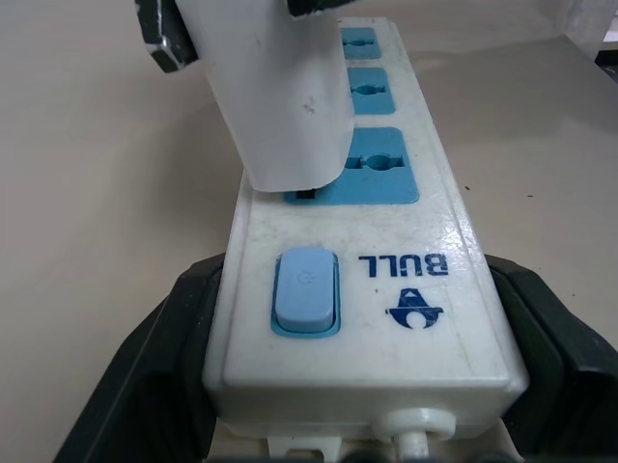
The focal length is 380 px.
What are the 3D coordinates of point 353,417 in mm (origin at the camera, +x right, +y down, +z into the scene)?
(8, 35, 71)

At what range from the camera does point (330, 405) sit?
68 millimetres

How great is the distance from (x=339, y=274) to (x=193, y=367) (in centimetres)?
3.2

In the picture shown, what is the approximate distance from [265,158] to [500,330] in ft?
0.180

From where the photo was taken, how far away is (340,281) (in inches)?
2.94

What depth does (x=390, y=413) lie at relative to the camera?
0.068 metres

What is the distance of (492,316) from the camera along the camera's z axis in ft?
0.226

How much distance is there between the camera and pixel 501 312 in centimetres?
7.0

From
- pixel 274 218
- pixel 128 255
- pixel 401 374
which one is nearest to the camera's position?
pixel 401 374

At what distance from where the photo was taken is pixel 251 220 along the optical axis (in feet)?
0.281

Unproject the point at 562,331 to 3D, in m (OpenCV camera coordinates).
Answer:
(0.042, 0.016, 0.063)

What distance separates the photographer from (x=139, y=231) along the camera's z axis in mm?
133

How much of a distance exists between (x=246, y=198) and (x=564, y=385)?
2.81 inches

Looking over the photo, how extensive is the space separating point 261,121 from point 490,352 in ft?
0.189

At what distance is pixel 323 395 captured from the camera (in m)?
0.065

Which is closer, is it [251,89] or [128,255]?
[251,89]

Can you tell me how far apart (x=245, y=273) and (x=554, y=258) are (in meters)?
0.094

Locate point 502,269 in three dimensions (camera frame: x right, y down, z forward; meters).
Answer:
(0.040, 0.007, 0.078)

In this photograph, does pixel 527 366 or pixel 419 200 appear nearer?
pixel 527 366

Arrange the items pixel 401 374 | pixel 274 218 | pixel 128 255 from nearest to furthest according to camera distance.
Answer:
1. pixel 401 374
2. pixel 274 218
3. pixel 128 255

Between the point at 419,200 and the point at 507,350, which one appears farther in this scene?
the point at 419,200

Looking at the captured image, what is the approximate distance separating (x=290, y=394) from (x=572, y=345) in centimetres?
4.6

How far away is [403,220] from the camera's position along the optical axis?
0.085 metres
